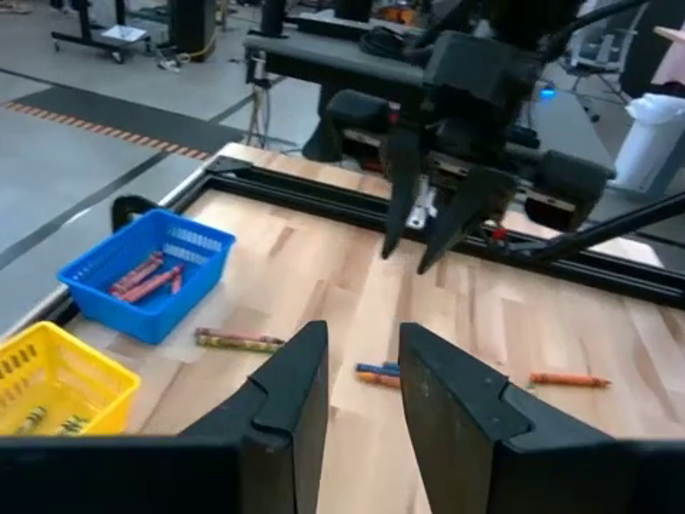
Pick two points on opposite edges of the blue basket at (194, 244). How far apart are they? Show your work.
Actual size ~ 15.2 cm
Edges: (97, 320), (191, 221)
Apparent size = sqrt((191 - 97)**2 + (320 - 221)**2) = 137 px
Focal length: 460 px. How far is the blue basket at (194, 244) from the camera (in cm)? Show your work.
Depth = focal length * actual size / apparent size = 460 * 15.2 / 137 = 51.0 cm
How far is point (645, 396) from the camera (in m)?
0.494
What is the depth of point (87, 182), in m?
2.296
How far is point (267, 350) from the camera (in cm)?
46.6
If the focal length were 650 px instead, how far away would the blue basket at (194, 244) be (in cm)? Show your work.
Depth = focal length * actual size / apparent size = 650 * 15.2 / 137 = 72.1 cm
